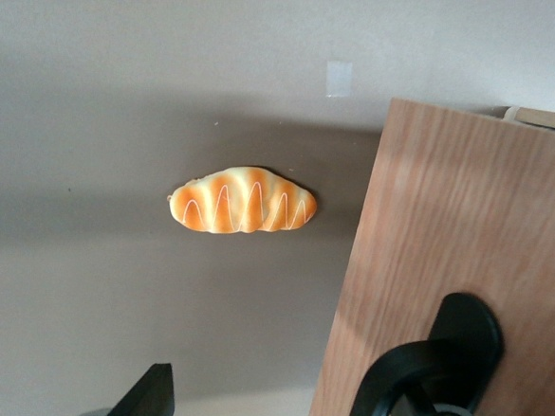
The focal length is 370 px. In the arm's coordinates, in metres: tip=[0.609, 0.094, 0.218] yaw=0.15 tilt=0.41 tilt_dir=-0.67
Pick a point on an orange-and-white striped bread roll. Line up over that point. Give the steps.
Orange-and-white striped bread roll: pixel (242, 201)
Where the gripper would land: (230, 203)
Offset right in the image ≈ 0.010 m
Offset up in the image ≈ 0.000 m
Image right, in the arm's axes = (cos(yaw), sin(yaw)) = (cos(0.15), sin(0.15)) = (0.989, 0.149)
Image up, in the arm's axes = (-sin(yaw), cos(yaw)) = (-0.149, 0.989)
Move = offset right × image right + offset up × image up = 0.010 × (0.989, 0.149) + 0.000 × (-0.149, 0.989) = (0.010, 0.001) m
New position = tip + move = (0.609, 0.094) + (0.010, 0.001) = (0.619, 0.095) m
Length of the move = √(0.010² + 0.001²) = 0.010 m
Lined up before the move (within 0.02 m)? 0.010 < 0.02, so yes
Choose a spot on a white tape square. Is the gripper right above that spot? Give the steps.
White tape square: pixel (339, 79)
Where the gripper would land: (230, 203)
Offset right in the image ≈ 0.113 m
Offset up in the image ≈ 0.094 m
Image right, in the arm's axes = (cos(yaw), sin(yaw)) = (cos(0.15), sin(0.15)) = (0.989, 0.149)
Image up, in the arm's axes = (-sin(yaw), cos(yaw)) = (-0.149, 0.989)
Move = offset right × image right + offset up × image up = 0.113 × (0.989, 0.149) + 0.094 × (-0.149, 0.989) = (0.098, 0.110) m
New position = tip + move = (0.609, 0.094) + (0.098, 0.110) = (0.707, 0.204) m
Length of the move = √(0.098² + 0.110²) = 0.147 m
Lined up (within 0.02 m)? 0.147 ≥ 0.02, so no
